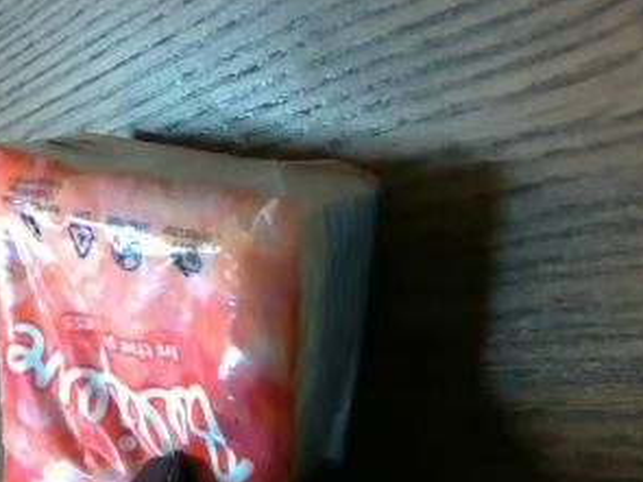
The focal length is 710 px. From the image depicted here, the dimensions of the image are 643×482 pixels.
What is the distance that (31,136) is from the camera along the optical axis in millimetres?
131

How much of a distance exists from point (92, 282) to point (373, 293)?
0.119ft

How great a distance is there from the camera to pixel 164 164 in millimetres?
89

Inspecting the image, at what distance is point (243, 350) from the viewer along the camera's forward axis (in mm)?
77

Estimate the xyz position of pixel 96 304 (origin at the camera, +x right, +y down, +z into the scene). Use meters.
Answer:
(-0.029, 0.008, 0.088)

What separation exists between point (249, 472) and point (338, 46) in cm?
5.3

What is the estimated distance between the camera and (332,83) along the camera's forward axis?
0.303ft

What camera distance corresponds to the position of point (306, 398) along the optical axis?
8.0 cm

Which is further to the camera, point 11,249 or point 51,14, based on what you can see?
point 51,14

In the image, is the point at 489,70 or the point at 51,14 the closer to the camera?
the point at 489,70

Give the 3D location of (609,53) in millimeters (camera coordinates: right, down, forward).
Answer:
(29, -19, 75)

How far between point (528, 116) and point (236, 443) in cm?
4.9

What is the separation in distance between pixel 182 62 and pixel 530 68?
5.2 cm

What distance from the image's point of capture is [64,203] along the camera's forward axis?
87mm

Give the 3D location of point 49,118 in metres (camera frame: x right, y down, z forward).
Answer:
(-0.051, -0.023, 0.126)

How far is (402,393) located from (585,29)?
49 mm

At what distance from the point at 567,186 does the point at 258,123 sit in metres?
0.04

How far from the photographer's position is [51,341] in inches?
3.71

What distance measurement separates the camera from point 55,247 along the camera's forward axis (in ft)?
0.29

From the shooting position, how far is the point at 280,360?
0.08 metres
